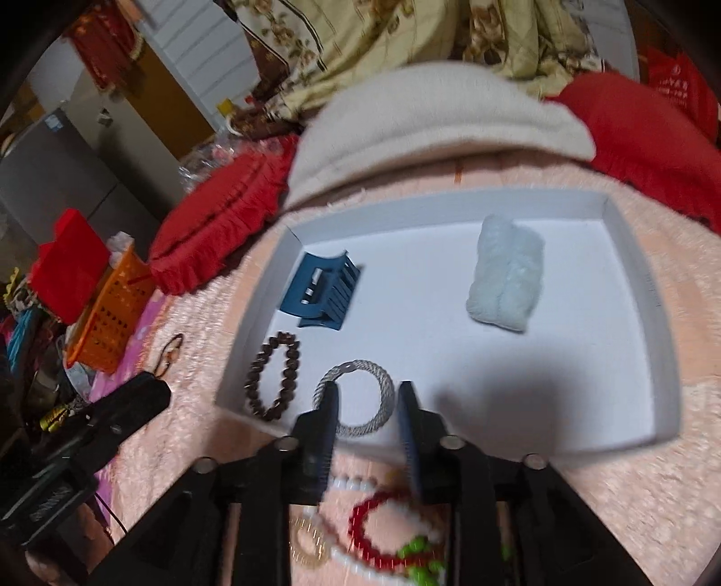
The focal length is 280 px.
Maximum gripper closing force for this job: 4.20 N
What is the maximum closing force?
The maximum closing force is 4.20 N.

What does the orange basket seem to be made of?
It seems to be made of plastic.

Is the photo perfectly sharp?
No, it looks somewhat soft and grainy, especially in the background.

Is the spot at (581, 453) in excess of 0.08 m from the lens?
yes

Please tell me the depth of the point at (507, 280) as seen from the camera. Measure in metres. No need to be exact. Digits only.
0.15

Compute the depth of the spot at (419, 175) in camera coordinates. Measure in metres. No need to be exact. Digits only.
0.31

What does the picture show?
A black gripper reaches toward a shallow white tray holding a blue hair clip, a brown beaded bracelet, a silvery ring-shaped bangle and a pale soft bundle, with more beaded jewelry in front and cushions behind.

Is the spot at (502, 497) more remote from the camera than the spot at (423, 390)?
no

